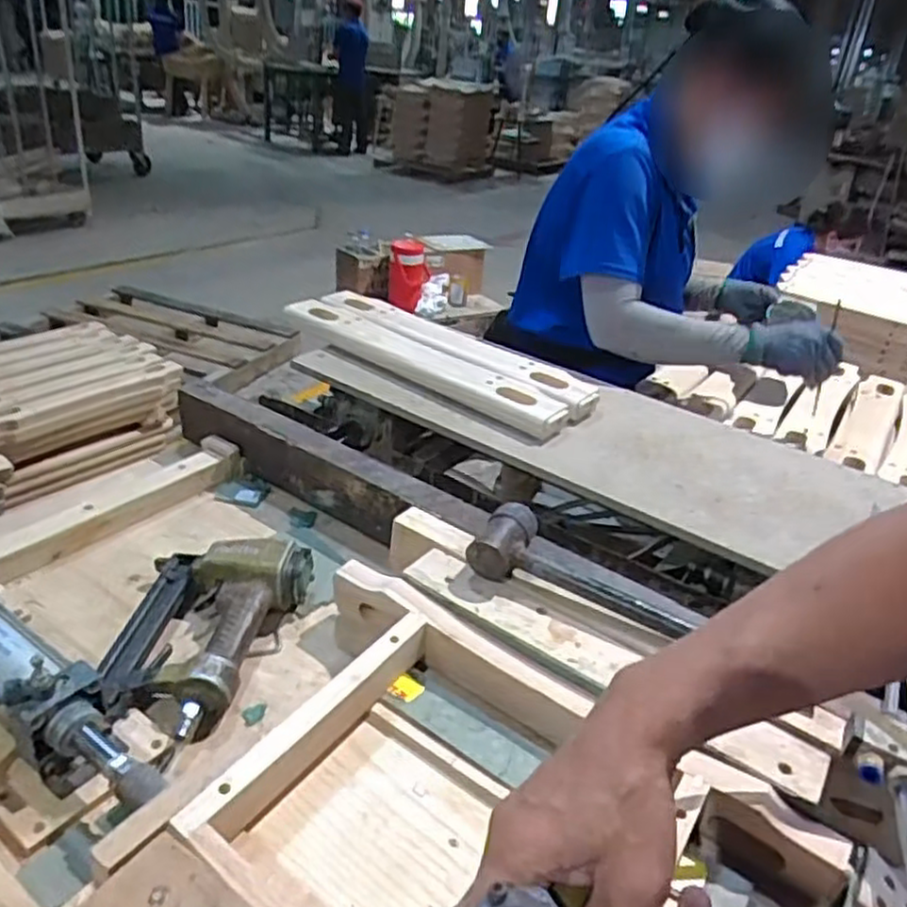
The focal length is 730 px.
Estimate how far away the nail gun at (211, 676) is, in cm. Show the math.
Edge pixels: (288, 538), (178, 740)
Physical span ≈ 21.7 cm
Apparent span = √((288 − 178)² + (740 − 538)²) = 230 px
Distance = focal length × physical span ÷ apparent span = 730 × 21.7 ÷ 230 = 68.9 cm
